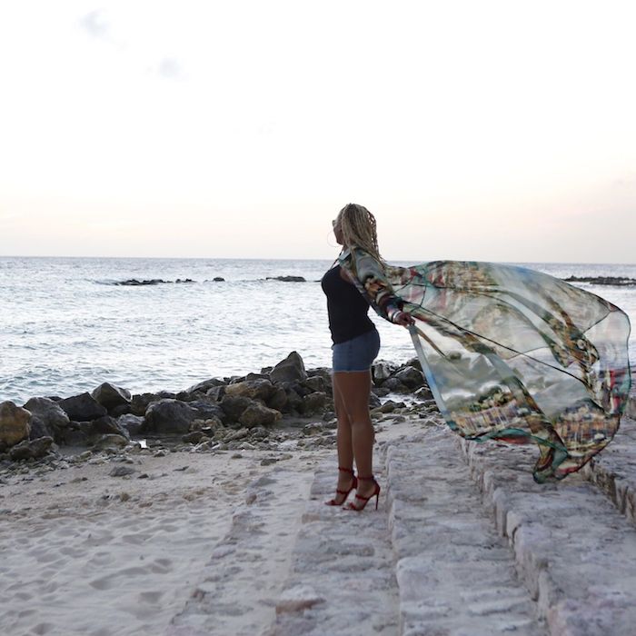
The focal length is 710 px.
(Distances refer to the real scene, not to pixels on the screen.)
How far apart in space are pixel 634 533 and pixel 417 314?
1955 mm

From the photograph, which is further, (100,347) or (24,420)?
(100,347)

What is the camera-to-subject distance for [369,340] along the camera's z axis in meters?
4.90

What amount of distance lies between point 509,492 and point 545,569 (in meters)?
1.18

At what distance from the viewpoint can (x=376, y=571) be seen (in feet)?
14.1

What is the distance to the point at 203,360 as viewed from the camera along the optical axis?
21.1 metres

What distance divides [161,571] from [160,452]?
4.73 meters

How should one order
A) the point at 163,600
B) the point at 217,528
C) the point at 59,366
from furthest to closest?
the point at 59,366 > the point at 217,528 > the point at 163,600

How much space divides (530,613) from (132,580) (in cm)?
288

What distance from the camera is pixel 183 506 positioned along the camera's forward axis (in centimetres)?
683

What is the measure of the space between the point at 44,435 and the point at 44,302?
36.8 metres

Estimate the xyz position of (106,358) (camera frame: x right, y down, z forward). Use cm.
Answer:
(-608, 116, 2045)

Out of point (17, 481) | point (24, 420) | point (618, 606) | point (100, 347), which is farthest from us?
point (100, 347)

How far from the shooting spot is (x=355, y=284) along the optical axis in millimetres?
4730

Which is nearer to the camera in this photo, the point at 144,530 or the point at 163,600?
the point at 163,600

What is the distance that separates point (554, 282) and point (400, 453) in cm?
223

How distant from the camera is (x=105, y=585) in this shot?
16.3ft

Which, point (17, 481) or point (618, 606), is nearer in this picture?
point (618, 606)

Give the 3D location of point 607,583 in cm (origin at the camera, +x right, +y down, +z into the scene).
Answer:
(137, 125, 336)

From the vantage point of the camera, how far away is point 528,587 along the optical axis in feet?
12.2

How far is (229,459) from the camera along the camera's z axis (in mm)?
9164

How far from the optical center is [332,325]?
4.97 metres

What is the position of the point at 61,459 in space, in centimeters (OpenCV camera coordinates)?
(-346, 191, 959)
